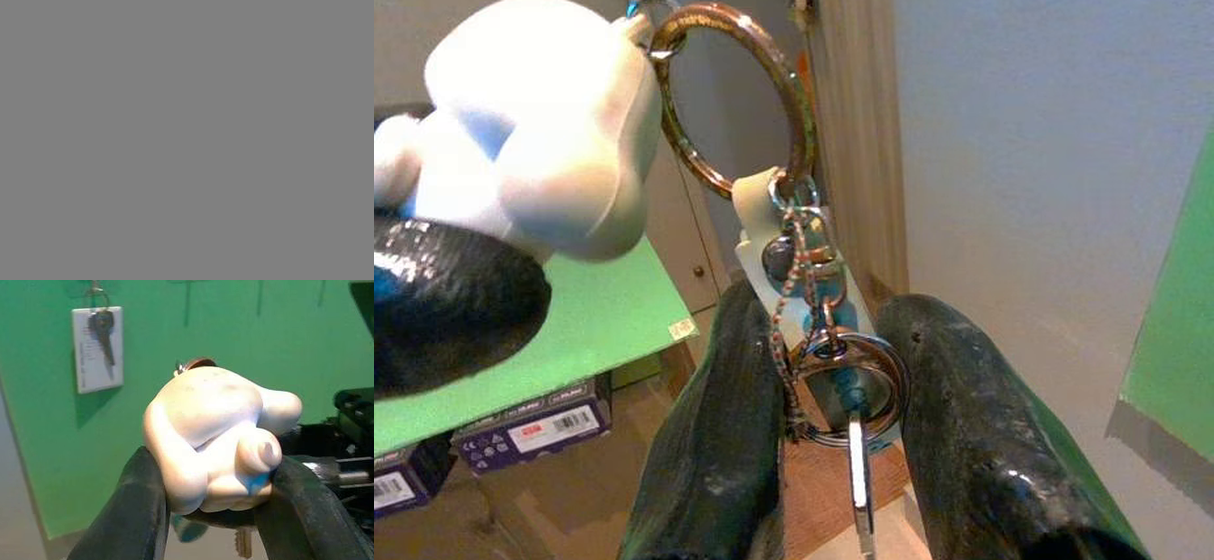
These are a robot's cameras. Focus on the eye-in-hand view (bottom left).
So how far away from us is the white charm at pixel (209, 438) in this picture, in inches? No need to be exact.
4
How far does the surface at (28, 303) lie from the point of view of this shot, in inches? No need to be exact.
14
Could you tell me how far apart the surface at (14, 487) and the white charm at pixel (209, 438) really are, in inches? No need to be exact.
16
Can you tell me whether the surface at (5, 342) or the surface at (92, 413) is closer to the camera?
surface at (5, 342)
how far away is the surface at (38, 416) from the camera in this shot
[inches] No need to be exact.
16
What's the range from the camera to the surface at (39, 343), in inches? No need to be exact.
14
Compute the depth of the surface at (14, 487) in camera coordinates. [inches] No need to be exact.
17
